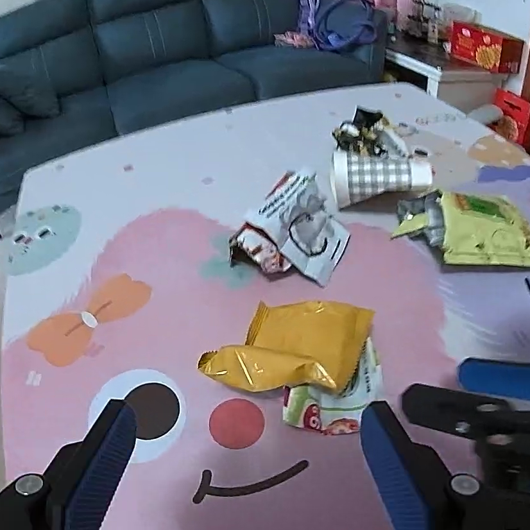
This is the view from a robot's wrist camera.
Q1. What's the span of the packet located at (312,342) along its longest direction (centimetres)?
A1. about 9.2 centimetres

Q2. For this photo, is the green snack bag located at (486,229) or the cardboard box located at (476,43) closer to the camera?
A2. the green snack bag

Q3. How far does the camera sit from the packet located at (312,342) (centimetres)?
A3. about 25.0 centimetres

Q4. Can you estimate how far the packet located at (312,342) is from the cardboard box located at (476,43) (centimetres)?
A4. about 251.7 centimetres

